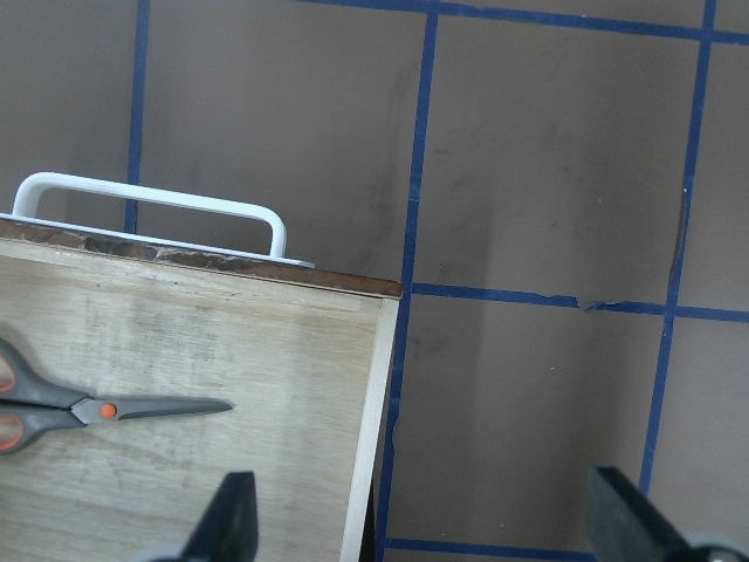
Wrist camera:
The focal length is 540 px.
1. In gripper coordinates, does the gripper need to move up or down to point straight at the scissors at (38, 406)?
down
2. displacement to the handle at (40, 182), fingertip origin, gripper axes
left 0.218 m, up 0.103 m, forward 0.181 m
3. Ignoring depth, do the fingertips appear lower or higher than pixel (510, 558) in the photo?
higher
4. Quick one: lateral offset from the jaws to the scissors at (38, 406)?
left 0.227 m
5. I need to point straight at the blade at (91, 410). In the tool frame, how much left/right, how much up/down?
left 0.194 m, down 0.040 m
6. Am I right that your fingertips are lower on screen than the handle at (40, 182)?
yes
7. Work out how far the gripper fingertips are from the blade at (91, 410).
about 0.268 m
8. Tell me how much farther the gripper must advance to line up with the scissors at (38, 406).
about 0.180 m
